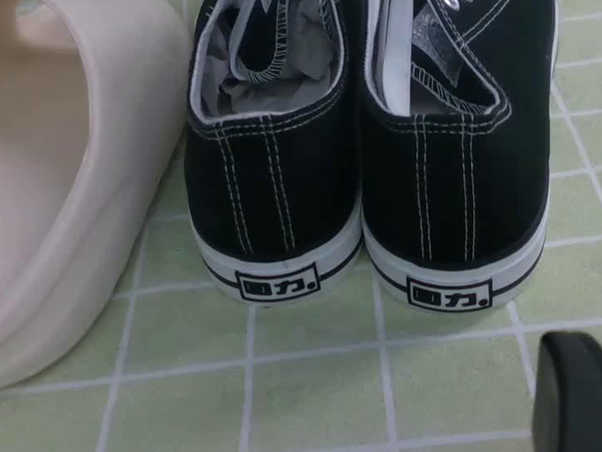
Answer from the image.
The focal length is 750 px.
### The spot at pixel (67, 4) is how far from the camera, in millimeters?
328 mm

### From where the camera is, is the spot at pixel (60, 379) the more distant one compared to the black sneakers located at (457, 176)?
yes

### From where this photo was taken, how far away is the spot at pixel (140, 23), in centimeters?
36.9 cm

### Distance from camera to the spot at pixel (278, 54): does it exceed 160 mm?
yes

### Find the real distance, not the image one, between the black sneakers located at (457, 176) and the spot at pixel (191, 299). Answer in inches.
5.0 in

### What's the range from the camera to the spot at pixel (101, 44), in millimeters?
330 mm

